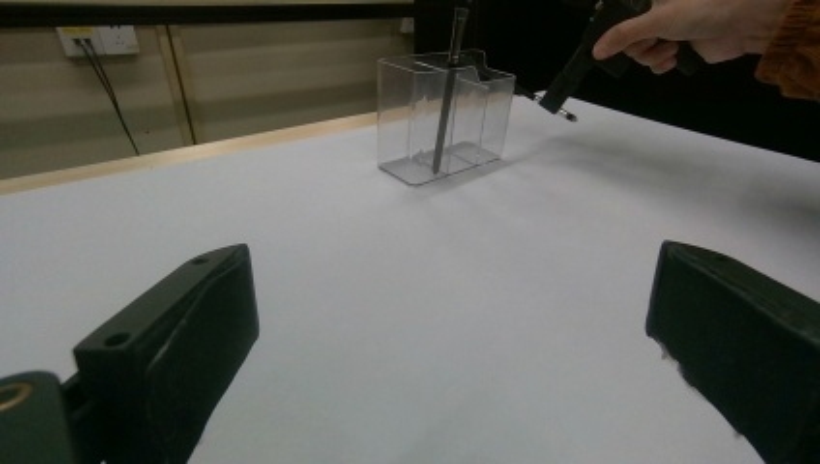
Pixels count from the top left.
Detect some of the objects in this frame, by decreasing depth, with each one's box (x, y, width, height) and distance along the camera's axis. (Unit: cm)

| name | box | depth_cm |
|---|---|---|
| white power outlet | [400, 17, 14, 18] | 174.2 |
| white power outlet | [56, 25, 83, 33] | 112.5 |
| clear plastic container | [377, 50, 137, 136] | 36.3 |

